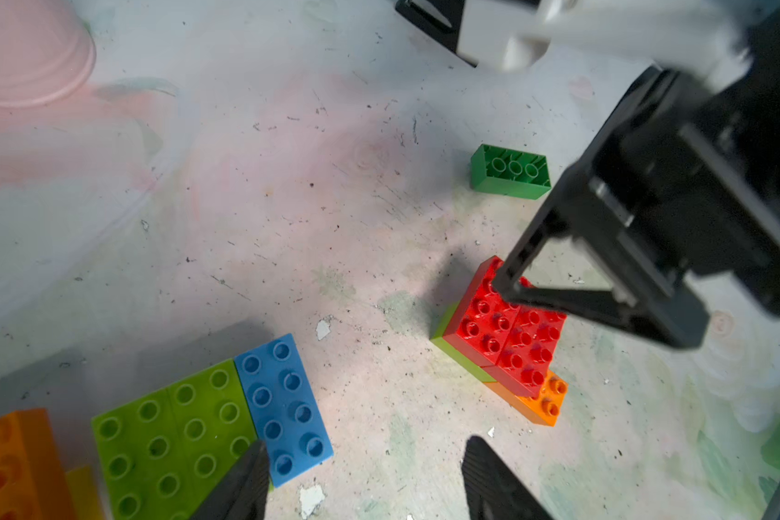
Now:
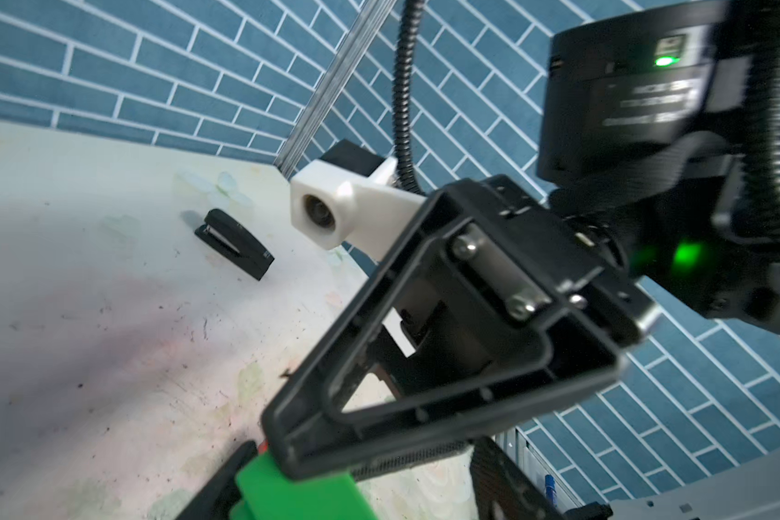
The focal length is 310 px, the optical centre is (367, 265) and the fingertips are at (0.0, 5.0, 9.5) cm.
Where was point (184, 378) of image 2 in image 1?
[398, 185]
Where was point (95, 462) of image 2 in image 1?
[332, 253]
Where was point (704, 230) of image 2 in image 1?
out of view
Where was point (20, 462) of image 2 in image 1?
[282, 243]
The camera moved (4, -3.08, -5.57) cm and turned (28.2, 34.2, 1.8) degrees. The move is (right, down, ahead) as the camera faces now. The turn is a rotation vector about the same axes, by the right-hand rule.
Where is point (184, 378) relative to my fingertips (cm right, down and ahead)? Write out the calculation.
Match in image 1: (398, 185)
Lens distortion: small, but non-square pixels can throw off triangulation
Depth by eye ≈ 28.1 cm
Right of the camera ≈ -16.5 cm
Down from the camera ≈ 9.5 cm
Offset = (right, down, depth) - fingertips = (-16.5, 9.5, 28.1) - (0.0, 5.0, 9.5) = (-16.5, 4.5, 18.6) cm
Between the fingers? no
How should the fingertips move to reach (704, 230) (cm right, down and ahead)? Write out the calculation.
Match in image 1: out of view, so can't triangulate
Depth by eye ≈ 11.3 cm
Right of the camera = (x - centre x) · depth / focal length = (704 - 367) · 11.3 / 310 = 12.3 cm
Down from the camera = (y - centre y) · depth / focal length = (230 - 265) · 11.3 / 310 = -1.3 cm
Offset = (right, down, depth) - fingertips = (12.3, -1.3, 11.3) - (0.0, 5.0, 9.5) = (12.3, -6.3, 1.8) cm
Between the fingers? no
